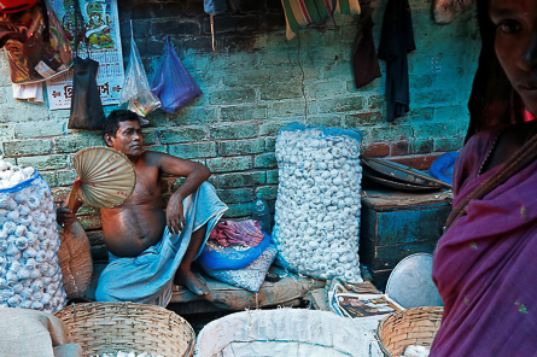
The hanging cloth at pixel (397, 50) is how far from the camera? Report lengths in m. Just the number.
3.29

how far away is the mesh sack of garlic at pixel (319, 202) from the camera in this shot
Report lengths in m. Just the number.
3.13

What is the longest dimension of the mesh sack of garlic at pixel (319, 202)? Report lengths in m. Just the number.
0.72

